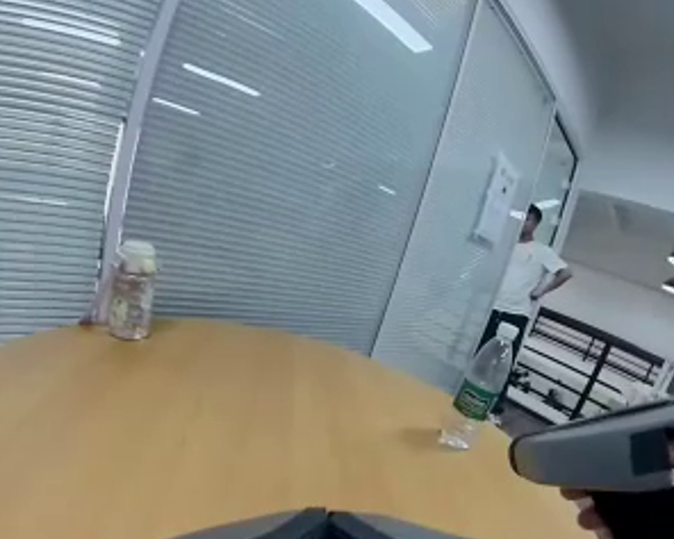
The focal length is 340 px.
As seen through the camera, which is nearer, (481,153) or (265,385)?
(265,385)

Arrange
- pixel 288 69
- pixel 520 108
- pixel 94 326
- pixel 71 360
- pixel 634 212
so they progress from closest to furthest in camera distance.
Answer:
pixel 71 360 < pixel 94 326 < pixel 288 69 < pixel 520 108 < pixel 634 212

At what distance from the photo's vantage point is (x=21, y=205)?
0.597 metres

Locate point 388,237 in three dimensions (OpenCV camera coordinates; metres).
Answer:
(0.201, -0.128, 1.369)

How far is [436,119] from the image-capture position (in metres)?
1.392

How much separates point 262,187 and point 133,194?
1.147 ft

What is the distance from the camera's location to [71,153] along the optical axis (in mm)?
652

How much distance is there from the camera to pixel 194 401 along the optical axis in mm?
440

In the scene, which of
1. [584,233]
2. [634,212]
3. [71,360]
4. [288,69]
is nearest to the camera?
[71,360]

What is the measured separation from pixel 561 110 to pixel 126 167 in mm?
2759

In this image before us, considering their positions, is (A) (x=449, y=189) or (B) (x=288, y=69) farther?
(A) (x=449, y=189)

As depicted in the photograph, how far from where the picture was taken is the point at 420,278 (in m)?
1.573

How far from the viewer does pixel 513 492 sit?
1.334 feet

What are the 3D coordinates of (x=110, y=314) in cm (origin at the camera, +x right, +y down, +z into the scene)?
(-41.9, 6.8, 56.4)

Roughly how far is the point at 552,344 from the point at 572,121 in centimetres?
212.7

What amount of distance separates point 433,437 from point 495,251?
1.777m

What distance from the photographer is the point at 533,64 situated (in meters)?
1.878

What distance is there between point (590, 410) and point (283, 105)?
3454 millimetres

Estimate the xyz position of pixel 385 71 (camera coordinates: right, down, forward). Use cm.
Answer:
(16.8, -69.6, 116.9)

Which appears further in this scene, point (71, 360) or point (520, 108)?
point (520, 108)

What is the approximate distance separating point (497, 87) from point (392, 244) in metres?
1.067

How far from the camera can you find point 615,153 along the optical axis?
108.59 inches

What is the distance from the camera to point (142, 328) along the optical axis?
0.593m
